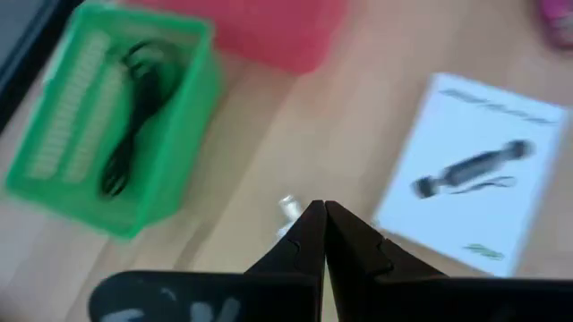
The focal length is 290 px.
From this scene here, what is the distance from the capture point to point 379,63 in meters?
0.23

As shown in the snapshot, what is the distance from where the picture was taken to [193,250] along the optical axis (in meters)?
0.23

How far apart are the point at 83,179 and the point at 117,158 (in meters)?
0.04

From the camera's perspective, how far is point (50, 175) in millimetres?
221

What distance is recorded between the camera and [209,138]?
24.2cm

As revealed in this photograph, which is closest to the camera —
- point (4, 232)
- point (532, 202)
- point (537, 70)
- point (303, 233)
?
point (303, 233)

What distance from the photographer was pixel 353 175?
0.22 m

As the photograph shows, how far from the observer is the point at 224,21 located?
19.1 centimetres

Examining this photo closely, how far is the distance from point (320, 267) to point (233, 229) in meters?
0.17

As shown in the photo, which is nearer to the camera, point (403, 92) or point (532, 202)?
point (532, 202)

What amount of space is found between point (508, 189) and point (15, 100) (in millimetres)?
424

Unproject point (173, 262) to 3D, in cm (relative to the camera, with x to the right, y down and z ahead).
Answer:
(-9.1, 7.7, 22.5)

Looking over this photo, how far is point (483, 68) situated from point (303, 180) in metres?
0.16

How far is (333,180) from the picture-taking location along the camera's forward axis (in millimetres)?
219

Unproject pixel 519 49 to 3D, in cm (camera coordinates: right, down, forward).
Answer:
(17.3, -8.6, 21.6)

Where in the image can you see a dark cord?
(138, 106)

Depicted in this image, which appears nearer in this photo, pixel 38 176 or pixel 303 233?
pixel 303 233

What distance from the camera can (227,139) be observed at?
23.9 cm
